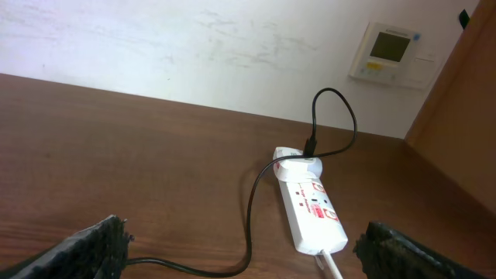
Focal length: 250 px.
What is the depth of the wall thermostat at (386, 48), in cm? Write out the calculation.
True size: about 12.9 cm
Endpoints: (376, 81), (393, 26)
Apparent size = sqrt((393 - 376)^2 + (81 - 26)^2) = 58 px
Distance = focal length * true size / apparent size = 250 * 12.9 / 58 = 55.6 cm
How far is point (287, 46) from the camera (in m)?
0.571
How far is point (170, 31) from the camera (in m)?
0.534
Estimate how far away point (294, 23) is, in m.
0.550
